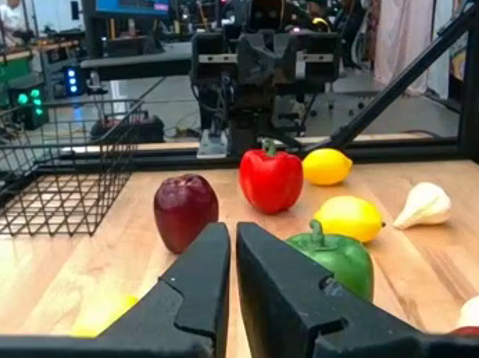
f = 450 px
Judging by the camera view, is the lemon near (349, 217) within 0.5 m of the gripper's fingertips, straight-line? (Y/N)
Y
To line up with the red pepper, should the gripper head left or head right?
right
